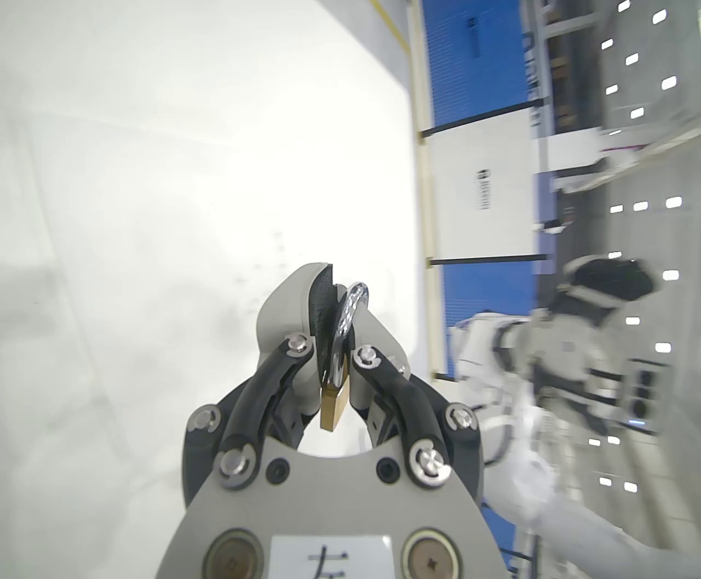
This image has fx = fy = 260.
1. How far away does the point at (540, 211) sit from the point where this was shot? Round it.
approx. 2.6 m
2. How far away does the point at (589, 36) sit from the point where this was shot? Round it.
approx. 2.7 m
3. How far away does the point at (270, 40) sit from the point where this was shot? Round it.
approx. 0.2 m
